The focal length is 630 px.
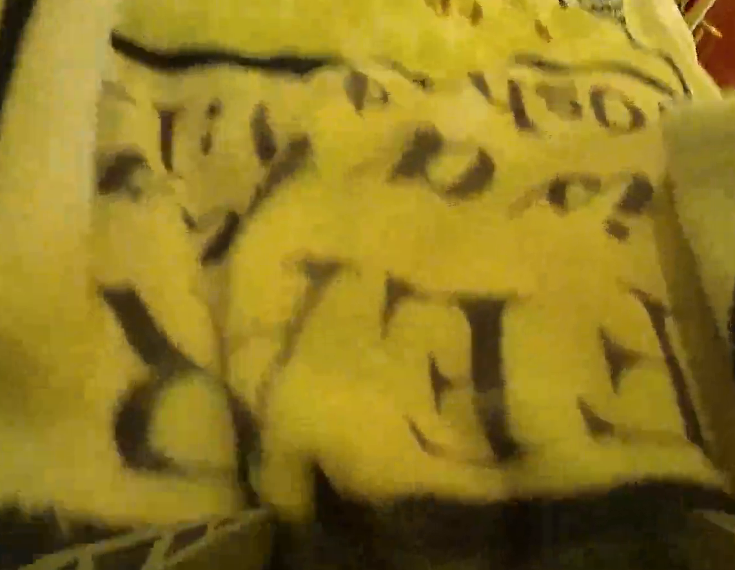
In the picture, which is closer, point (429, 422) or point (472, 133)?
point (429, 422)

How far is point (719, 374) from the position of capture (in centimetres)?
12.6

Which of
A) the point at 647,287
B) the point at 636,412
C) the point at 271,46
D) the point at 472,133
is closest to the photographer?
the point at 636,412

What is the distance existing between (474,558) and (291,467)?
0.136ft

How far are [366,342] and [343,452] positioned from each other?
0.029 meters

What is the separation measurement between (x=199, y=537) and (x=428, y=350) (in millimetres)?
70

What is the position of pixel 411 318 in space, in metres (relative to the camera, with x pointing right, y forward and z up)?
(0.010, 0.149, -0.008)

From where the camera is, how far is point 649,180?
7.00 inches

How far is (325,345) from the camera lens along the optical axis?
0.437 feet

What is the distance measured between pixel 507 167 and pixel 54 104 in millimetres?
114

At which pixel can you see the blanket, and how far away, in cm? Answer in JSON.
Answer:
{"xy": [376, 245], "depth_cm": 15.2}

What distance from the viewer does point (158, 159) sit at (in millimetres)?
181

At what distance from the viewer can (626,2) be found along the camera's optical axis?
1.600ft

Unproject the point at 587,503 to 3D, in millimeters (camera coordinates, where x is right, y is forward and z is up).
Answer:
(43, 117, -44)

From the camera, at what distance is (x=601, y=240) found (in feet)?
0.532

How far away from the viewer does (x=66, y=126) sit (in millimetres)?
144

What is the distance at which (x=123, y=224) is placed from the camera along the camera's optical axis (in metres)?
0.154

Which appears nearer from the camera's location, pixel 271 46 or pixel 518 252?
pixel 518 252
